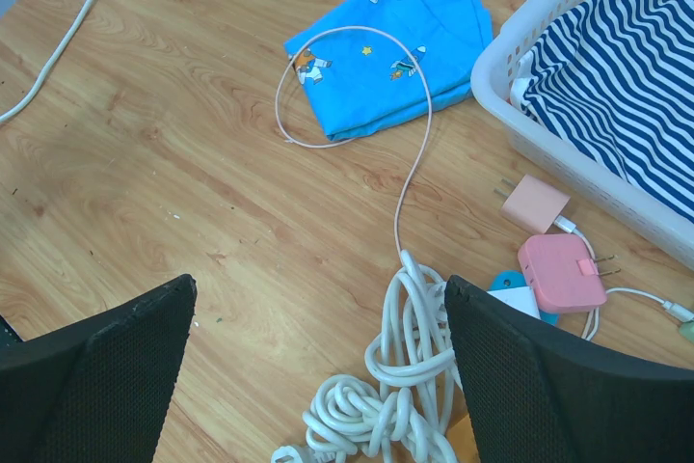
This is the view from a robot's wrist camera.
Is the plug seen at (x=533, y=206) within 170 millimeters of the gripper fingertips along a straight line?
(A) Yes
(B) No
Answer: B
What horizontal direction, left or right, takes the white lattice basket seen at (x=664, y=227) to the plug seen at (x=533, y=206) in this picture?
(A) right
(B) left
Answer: B
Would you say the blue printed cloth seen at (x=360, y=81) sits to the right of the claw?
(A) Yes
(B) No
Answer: A
